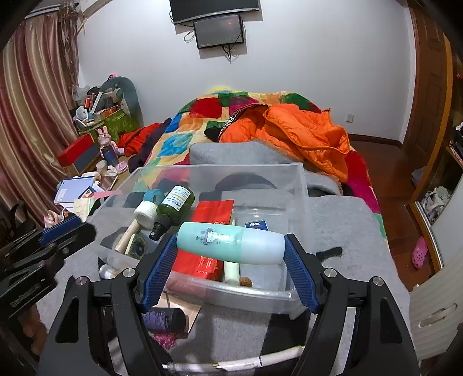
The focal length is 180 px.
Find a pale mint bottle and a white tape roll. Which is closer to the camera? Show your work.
Pale mint bottle: at (237, 244), depth: about 10.7 cm
White tape roll: at (145, 213), depth: about 23.6 cm
Depths: 10.7 < 23.6
Closer: pale mint bottle
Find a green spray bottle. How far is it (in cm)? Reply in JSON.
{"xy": [179, 200], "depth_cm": 24.5}
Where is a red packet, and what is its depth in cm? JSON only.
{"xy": [209, 212], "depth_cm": 22.9}
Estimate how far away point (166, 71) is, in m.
1.346
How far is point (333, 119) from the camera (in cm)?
148.1
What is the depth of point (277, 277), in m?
0.175
